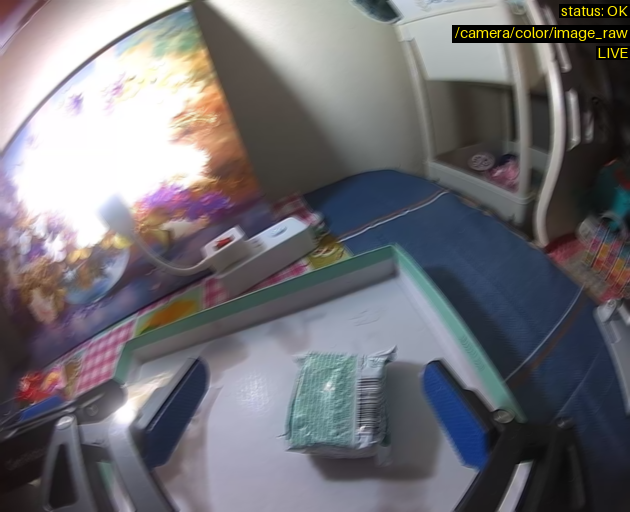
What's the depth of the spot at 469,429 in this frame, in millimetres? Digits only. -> 59
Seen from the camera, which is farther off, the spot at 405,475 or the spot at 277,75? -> spot at 277,75
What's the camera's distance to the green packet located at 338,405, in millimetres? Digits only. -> 121
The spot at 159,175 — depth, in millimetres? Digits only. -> 272
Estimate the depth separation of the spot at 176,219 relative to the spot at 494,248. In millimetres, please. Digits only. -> 74
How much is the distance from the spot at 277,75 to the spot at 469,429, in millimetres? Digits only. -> 451
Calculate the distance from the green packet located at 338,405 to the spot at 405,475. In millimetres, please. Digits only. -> 60
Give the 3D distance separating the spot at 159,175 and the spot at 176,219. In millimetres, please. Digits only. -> 63
